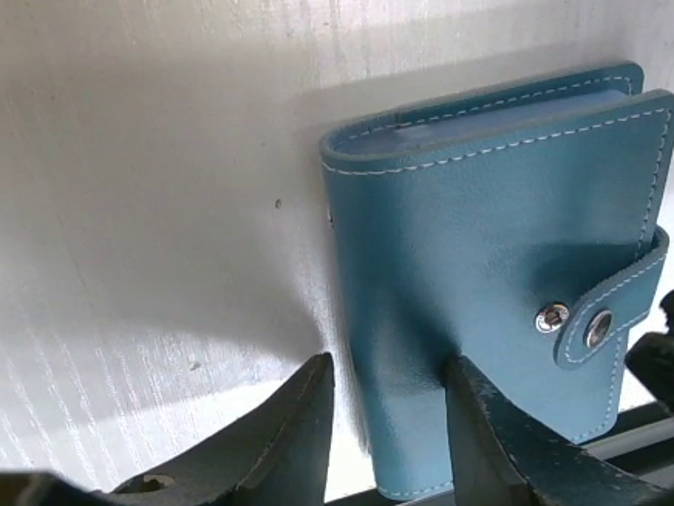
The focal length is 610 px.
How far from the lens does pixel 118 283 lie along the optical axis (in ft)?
0.431

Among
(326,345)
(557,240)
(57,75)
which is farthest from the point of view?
(326,345)

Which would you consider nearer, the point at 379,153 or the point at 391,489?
the point at 379,153

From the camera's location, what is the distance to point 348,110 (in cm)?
12.6

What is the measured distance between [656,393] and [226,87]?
104 millimetres

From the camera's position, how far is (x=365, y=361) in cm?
14.4

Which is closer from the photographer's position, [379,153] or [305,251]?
[379,153]

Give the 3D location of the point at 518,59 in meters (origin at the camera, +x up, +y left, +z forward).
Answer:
(0.041, -0.039, 0.130)

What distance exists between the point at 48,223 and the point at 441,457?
0.111 m

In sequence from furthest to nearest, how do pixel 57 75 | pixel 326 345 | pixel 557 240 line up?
pixel 326 345
pixel 557 240
pixel 57 75

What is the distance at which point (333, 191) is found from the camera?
123 mm

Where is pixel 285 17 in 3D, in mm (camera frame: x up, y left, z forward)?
(42, 9, 114)

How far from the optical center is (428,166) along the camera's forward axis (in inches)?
4.63

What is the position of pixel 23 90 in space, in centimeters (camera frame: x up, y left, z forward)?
(2.7, 5.3, 11.0)

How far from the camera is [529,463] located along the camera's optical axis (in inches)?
3.05

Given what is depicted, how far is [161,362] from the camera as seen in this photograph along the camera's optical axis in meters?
0.144

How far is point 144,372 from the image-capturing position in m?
0.144

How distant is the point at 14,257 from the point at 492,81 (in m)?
0.103

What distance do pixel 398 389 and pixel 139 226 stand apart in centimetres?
7.0

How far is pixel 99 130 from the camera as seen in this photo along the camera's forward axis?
11.6 cm

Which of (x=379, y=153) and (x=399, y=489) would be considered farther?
(x=399, y=489)

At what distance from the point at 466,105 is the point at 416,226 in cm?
2.9

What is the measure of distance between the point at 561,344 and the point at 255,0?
10.1 centimetres
